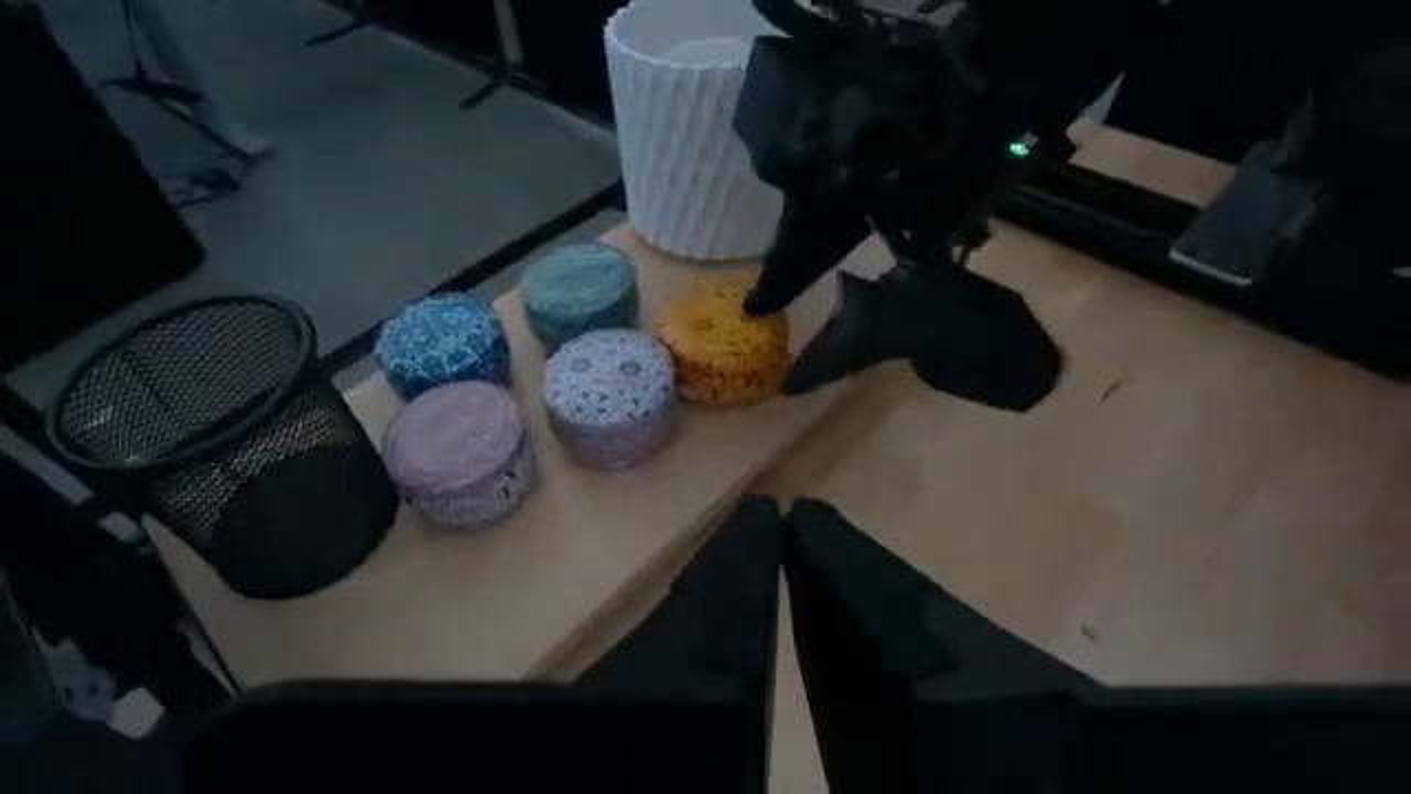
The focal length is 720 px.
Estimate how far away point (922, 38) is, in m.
0.246
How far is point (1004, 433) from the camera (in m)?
0.407
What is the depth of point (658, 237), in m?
0.446
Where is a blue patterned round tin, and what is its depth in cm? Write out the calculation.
Position in the image: (444, 342)
Edge pixels: (373, 355), (504, 333)
Span in the image = √((504 - 373)² + (355 - 333)²) = 133 px
Real span ≈ 6.4 cm
Depth = focal length · real span / span in the image = 720 · 6.4 / 133 = 34.6 cm
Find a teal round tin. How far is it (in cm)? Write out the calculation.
Position in the image: (578, 287)
Edge pixels: (526, 306), (636, 277)
Span in the image = √((636 - 526)² + (306 - 277)²) = 114 px
Real span ≈ 6.0 cm
Depth = focal length · real span / span in the image = 720 · 6.0 / 114 = 37.9 cm
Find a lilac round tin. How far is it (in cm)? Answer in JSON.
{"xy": [459, 448], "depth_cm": 31.1}
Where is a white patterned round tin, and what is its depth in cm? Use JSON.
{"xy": [611, 391], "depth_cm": 32.8}
